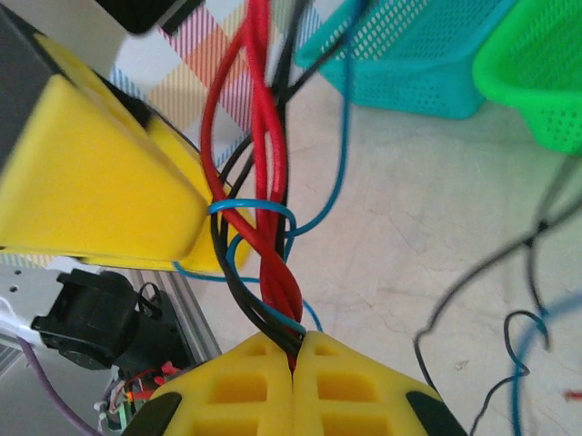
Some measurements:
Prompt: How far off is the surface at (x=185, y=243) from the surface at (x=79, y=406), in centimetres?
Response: 55.1

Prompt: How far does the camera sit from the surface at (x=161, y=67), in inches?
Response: 23.4

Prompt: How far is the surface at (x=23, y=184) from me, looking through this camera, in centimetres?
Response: 6.2

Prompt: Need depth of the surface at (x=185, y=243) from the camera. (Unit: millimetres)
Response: 78

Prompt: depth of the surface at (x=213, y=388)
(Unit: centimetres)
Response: 6.7

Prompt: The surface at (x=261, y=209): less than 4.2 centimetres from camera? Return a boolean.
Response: False

